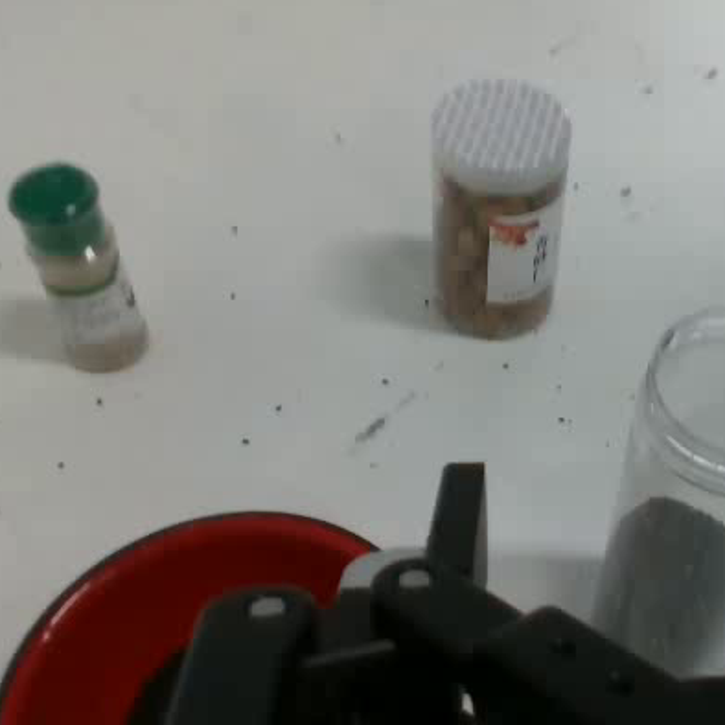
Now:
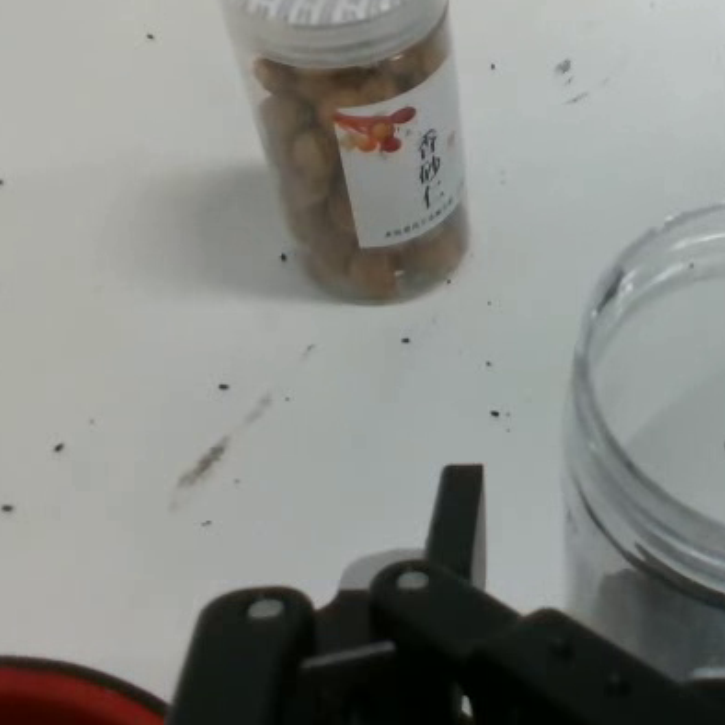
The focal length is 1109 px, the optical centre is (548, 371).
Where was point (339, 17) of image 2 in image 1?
[508, 167]
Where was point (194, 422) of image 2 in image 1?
[365, 402]
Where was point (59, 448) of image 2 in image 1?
[279, 408]
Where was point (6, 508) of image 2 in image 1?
[244, 441]
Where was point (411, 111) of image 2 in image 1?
[536, 222]
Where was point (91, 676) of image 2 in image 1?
[335, 529]
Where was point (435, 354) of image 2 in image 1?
[524, 377]
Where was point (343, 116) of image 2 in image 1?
[495, 222]
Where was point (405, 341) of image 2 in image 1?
[505, 366]
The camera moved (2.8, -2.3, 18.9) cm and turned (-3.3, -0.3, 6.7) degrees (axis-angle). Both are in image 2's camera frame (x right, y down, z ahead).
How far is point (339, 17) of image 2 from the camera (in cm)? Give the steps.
Match in image 1: (508, 167)
Lens distortion: small
Without the rotation = (508, 167) rotated by (3.3, 0.3, -6.7) degrees = (486, 106)
Disparity in x = 486 − 339 = 147 px
Pixels from centre = 486 − 548 = -62 px
Depth = (focal length × move right − pixels from centre × move ahead) ÷ disparity = (1109 × 2.8 − (-62) × 18.9) ÷ 147 = (3105.2 − (-1171.8)) ÷ 147 = 4277 ÷ 147 = 29.1 cm
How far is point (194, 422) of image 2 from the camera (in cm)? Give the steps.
Match in image 1: (365, 402)
Lens distortion: small
Without the rotation = (365, 402) rotated by (3.3, 0.3, -6.7) degrees = (372, 359)
Disparity in x = 372 − 194 = 178 px
Pixels from centre = 372 − 548 = -176 px
Depth = (focal length × move right − pixels from centre × move ahead) ÷ disparity = (1109 × 2.8 − (-176) × 18.9) ÷ 178 = (3105.2 − (-3326.4)) ÷ 178 = 6431.6 ÷ 178 = 36.1 cm
